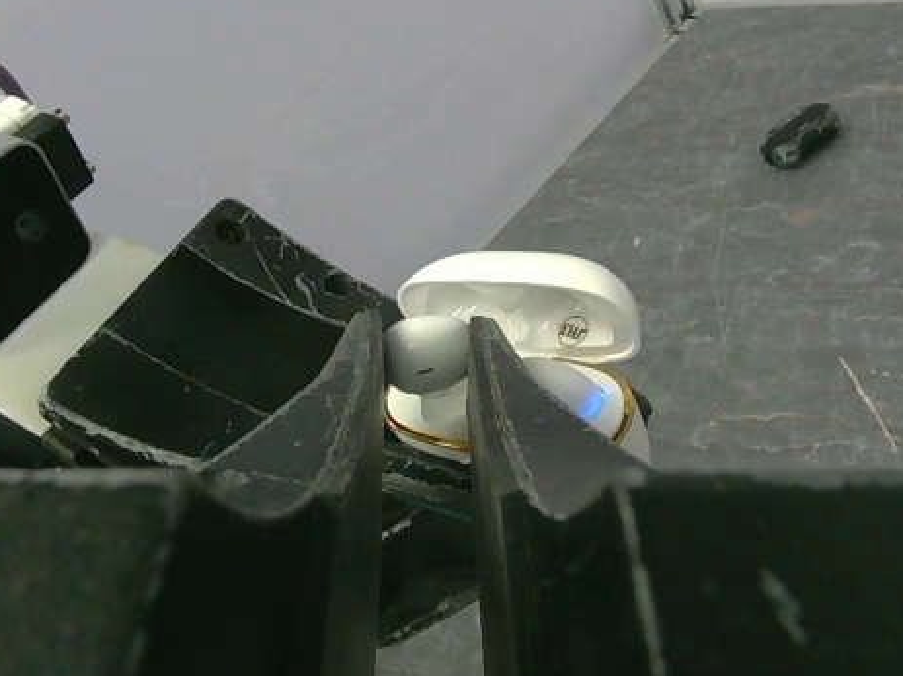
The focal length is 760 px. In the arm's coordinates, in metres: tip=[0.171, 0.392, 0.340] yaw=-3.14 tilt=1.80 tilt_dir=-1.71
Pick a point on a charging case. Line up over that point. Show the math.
Charging case: pixel (564, 310)
Where the gripper would land: (431, 335)
Error right in the picture ≈ 0.024 m
Error up in the picture ≈ 0.002 m
Picture right, in the arm's axes = (cos(yaw), sin(yaw)) = (cos(-3.14), sin(-3.14)) = (-1.000, -0.002)
Picture up, in the arm's axes = (-sin(yaw), cos(yaw)) = (0.002, -1.000)
Move = error right * picture right + error up * picture up = 0.024 * (-1.000, -0.002) + 0.002 * (0.002, -1.000) = (-0.024, -0.002) m
Goal = tip + move = (0.171, 0.392) + (-0.024, -0.002) = (0.147, 0.390) m
Distance to move = sqrt((-0.024)^2 + (-0.002)^2) = 0.024 m
Already lined up (within 0.02 m)? 0.024 >= 0.02, so no
